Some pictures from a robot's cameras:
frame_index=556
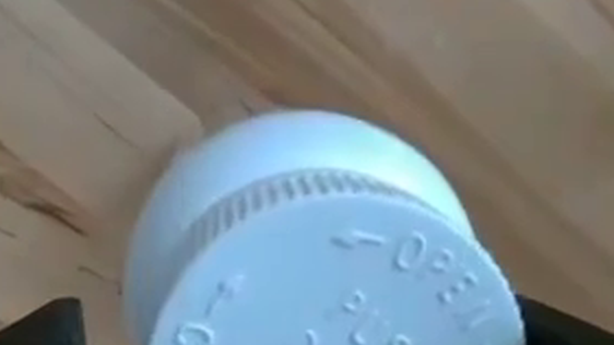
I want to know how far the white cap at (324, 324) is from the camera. 3.5 inches.
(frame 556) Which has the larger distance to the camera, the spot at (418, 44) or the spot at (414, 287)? The spot at (418, 44).
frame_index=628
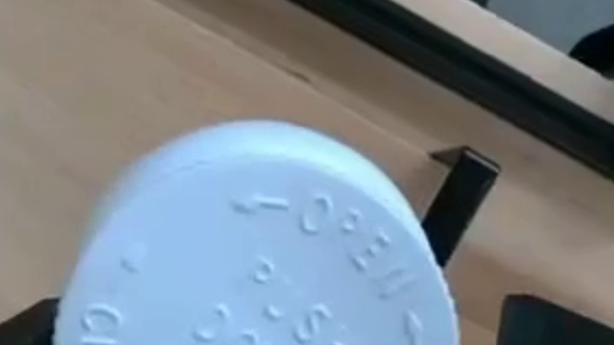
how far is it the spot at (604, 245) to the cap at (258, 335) 7.2 inches.
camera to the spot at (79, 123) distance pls 8.0 inches.
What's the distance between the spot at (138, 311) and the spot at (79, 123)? 5.1 inches.
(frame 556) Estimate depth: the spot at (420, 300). 3.6 inches.
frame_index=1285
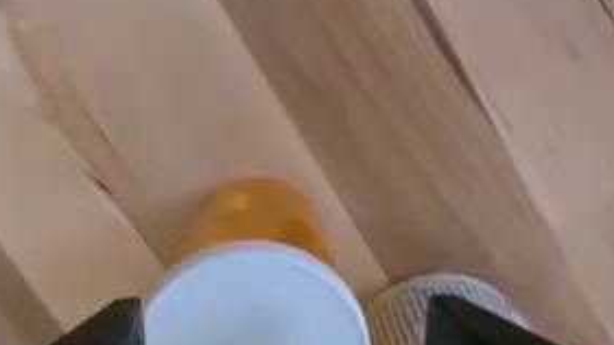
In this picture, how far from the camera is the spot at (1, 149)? 7.2 inches.
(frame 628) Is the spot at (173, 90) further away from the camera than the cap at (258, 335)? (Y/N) Y.
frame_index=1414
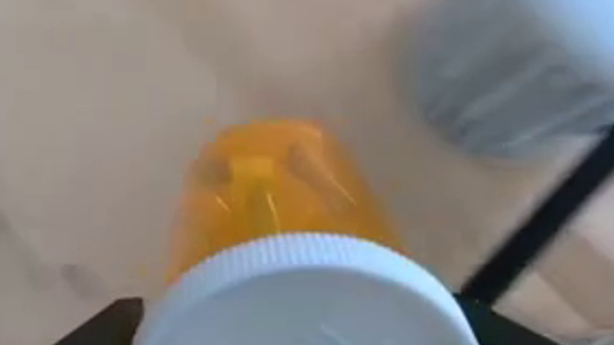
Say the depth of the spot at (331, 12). 9.4 inches.
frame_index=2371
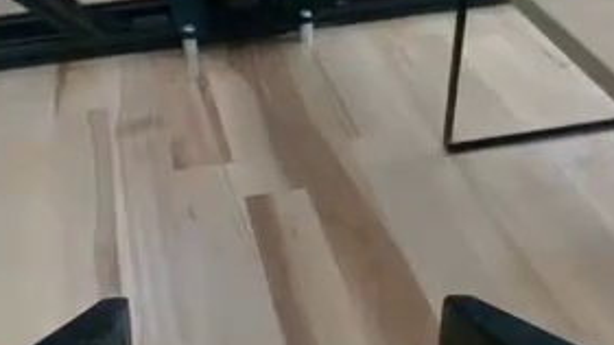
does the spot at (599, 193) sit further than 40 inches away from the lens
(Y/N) N.
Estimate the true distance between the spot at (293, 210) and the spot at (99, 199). 5.3 inches.
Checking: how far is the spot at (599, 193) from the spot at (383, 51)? 8.9 inches.
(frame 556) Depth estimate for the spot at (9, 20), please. 7.9 inches.
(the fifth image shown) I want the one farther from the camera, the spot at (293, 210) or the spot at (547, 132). The spot at (547, 132).
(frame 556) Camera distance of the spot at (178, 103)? 8.2 inches.
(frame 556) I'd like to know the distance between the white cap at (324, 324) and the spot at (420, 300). 0.5 inches.
